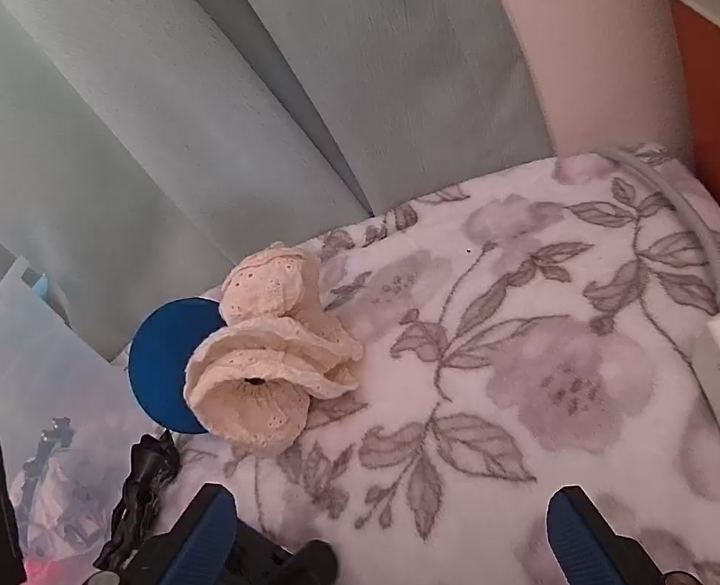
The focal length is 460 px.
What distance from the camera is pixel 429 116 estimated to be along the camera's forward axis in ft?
0.85

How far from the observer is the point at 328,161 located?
280 millimetres

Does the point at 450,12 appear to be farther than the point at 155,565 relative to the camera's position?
Yes

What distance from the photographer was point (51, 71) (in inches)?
8.87

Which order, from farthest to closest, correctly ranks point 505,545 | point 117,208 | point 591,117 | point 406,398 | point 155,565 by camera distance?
point 117,208 → point 591,117 → point 406,398 → point 505,545 → point 155,565

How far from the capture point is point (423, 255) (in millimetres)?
273

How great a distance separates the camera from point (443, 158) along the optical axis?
0.28 metres

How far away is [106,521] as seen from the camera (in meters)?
0.26

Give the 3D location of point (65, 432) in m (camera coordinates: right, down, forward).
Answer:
(-0.203, 0.087, 0.254)

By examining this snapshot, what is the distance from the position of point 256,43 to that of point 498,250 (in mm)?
176

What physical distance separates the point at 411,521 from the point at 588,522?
0.313ft

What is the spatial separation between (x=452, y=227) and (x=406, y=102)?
0.08 m

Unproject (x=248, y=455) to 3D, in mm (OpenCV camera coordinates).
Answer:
(-64, 90, 240)

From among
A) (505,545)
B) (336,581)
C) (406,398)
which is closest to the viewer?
(505,545)

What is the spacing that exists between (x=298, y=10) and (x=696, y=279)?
22.8cm

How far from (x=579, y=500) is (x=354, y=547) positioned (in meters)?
0.11

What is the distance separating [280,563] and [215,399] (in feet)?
0.25

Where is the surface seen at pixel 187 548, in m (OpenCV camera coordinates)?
(-0.038, 0.053, 0.082)

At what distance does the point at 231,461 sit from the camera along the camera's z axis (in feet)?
0.80

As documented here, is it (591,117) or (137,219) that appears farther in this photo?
(137,219)

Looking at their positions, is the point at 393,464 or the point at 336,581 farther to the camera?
the point at 393,464

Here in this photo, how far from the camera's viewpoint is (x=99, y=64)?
0.20m

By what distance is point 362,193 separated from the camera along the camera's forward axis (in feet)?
0.98
